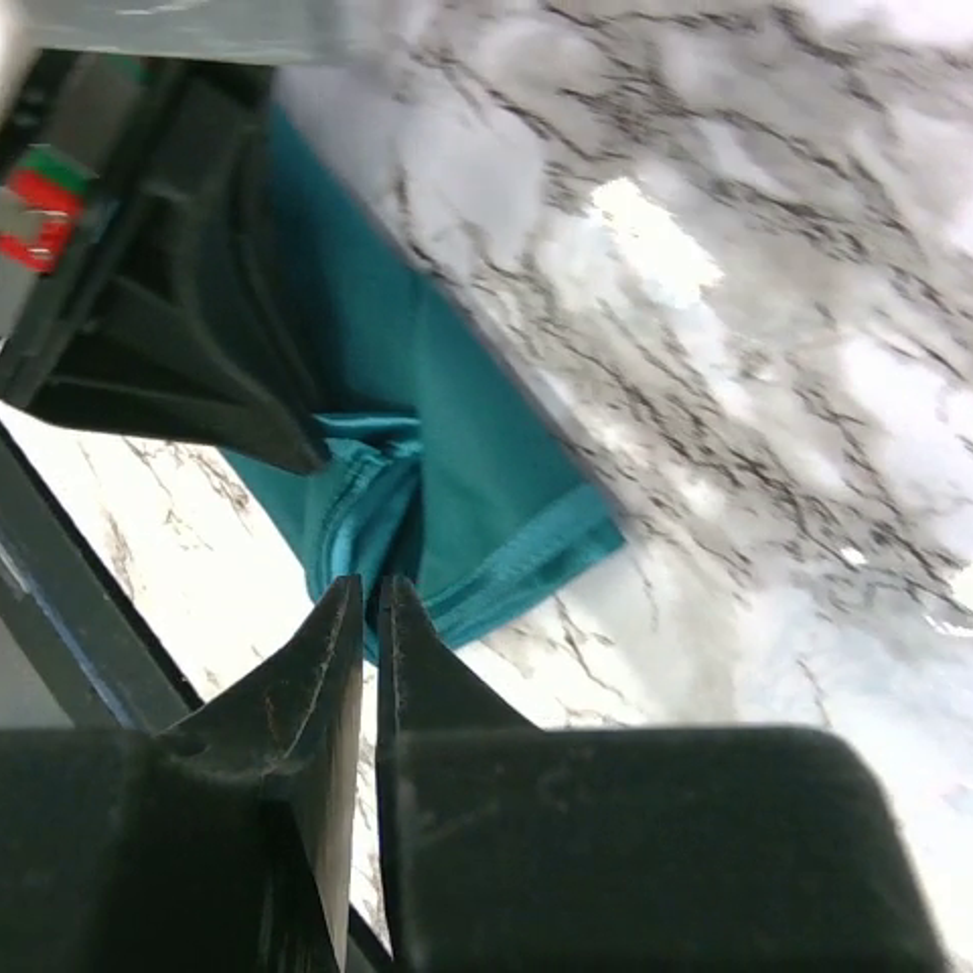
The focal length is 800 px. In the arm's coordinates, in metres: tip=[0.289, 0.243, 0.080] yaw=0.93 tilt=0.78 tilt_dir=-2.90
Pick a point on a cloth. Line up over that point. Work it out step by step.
Cloth: at (446, 491)
Spot straight below the gripper: (508, 506)
Gap right in the picture ≈ -0.017 m
Gap up in the picture ≈ 0.000 m
Picture right, in the arm's axes = (cos(yaw), sin(yaw)) = (cos(0.93), sin(0.93)) = (0.598, 0.802)
Picture up, in the arm's axes = (-sin(yaw), cos(yaw)) = (-0.802, 0.598)
Move = gap right × picture right + gap up × picture up = -0.017 × (0.598, 0.802) + 0.000 × (-0.802, 0.598) = (-0.010, -0.014) m
New position = tip + move = (0.289, 0.243) + (-0.010, -0.014) = (0.279, 0.229) m
Length of the move = √((-0.010)² + (-0.014)²) = 0.017 m
Lined up before the move (within 0.02 m)? 0.017 < 0.02, so yes
